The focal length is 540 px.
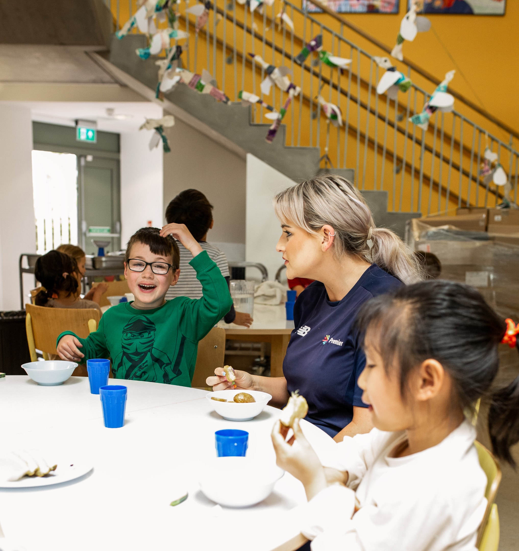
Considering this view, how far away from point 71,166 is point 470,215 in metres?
6.50

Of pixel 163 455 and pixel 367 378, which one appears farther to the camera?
pixel 163 455

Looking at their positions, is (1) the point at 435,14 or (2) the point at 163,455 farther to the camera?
(1) the point at 435,14

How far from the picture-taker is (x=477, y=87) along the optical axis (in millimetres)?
6398

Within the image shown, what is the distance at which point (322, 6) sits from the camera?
4934 millimetres

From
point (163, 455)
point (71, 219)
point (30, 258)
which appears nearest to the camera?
point (163, 455)

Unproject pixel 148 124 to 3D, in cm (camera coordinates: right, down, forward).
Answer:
(-103, -140, 498)

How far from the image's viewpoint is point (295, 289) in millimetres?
3459

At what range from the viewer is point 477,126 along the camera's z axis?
5.11m

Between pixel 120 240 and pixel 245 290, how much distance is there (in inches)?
261

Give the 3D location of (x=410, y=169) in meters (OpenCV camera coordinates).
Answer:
(1.73, -1.21, 6.13)

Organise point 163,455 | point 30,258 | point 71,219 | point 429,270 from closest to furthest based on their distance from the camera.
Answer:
point 163,455 → point 429,270 → point 30,258 → point 71,219

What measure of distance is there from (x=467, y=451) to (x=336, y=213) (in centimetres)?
78

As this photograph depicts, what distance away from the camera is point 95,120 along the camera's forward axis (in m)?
7.99

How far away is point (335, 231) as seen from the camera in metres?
1.44

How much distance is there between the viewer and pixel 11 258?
7.03 meters

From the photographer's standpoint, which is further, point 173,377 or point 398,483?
point 173,377

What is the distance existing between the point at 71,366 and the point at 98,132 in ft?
25.3

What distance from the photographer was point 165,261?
6.14 ft

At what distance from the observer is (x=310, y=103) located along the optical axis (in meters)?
5.56

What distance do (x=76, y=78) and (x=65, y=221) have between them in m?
2.99

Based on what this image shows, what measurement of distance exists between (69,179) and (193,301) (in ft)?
24.3

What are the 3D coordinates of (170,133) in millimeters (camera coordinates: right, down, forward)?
(-1016, -1624, 6160)
